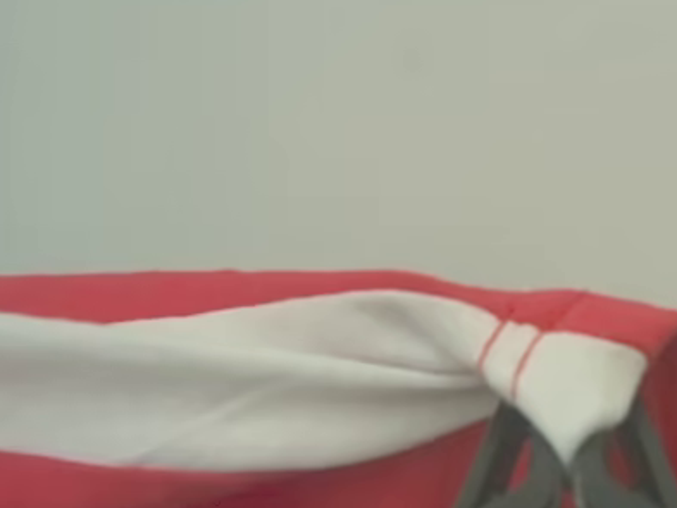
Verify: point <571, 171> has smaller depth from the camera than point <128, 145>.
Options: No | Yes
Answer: Yes
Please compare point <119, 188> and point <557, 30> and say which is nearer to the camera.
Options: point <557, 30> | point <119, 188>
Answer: point <557, 30>
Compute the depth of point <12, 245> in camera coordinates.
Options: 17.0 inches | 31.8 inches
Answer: 31.8 inches
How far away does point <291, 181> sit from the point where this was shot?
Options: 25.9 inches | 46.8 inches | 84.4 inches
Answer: 25.9 inches
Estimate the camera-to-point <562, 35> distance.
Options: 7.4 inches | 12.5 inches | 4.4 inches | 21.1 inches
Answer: 21.1 inches
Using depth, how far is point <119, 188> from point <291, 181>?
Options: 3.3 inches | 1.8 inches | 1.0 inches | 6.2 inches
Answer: 6.2 inches
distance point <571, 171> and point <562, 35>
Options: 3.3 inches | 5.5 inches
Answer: 3.3 inches
